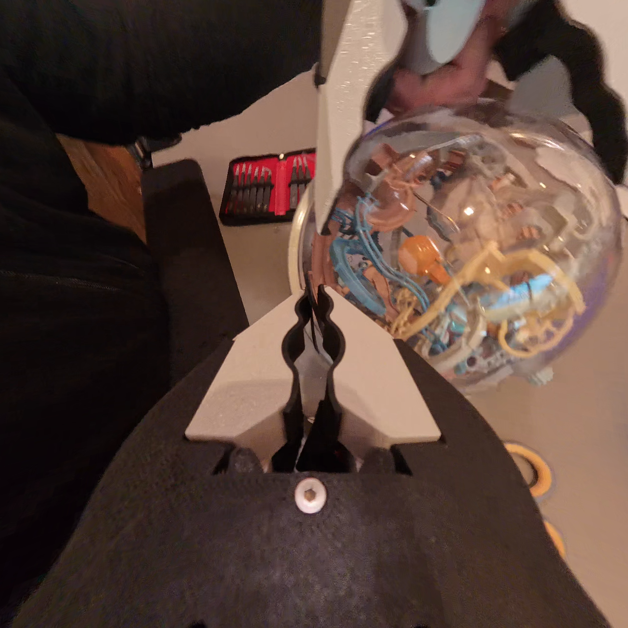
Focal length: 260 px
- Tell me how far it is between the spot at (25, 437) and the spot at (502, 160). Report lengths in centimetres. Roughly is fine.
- around 30 cm
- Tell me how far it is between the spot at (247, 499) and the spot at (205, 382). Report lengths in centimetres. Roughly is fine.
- around 4 cm
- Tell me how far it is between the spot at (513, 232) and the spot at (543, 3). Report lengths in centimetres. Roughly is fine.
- around 10 cm
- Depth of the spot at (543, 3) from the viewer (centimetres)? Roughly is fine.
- around 11 cm
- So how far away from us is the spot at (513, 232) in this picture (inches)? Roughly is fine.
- around 5 in
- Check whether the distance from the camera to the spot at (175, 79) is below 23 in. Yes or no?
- yes
